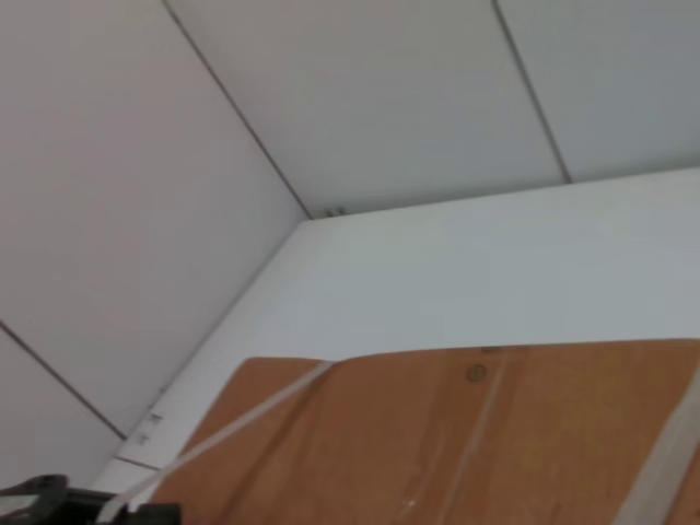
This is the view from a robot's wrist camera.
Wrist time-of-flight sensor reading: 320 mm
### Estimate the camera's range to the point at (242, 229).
The depth at the point at (242, 229) is 1.001 metres.

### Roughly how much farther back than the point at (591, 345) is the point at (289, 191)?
The point at (289, 191) sits deeper in the scene than the point at (591, 345), by 0.527 metres.

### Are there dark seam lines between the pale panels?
Yes, dark seams are visible

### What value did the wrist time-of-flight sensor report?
320 mm

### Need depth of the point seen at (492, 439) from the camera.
In this image, the depth of the point seen at (492, 439) is roughly 0.512 metres.

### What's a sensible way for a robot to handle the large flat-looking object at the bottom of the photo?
Support it from both sides

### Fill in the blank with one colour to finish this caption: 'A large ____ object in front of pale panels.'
Brown

